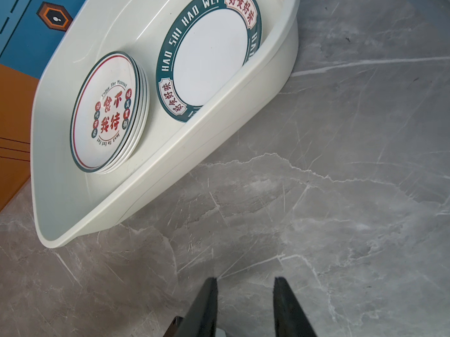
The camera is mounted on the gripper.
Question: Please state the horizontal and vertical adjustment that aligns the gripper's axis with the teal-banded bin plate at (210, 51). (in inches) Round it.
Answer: You'd move 2 in to the left and 3 in up.

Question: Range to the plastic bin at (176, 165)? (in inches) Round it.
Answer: It's about 10 in away.

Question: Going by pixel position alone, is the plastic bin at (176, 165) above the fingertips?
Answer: Yes.

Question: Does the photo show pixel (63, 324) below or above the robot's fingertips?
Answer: Pixel (63, 324) appears below the robot's fingertips in the photo.

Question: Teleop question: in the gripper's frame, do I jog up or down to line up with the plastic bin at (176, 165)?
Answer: To aim directly at the plastic bin at (176, 165), the end effector must shift, in its own frame, down.

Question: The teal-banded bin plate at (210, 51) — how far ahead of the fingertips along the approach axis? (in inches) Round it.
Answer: It's 11 in.

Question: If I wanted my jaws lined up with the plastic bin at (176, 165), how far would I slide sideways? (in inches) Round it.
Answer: Approximately 3 in to the left.

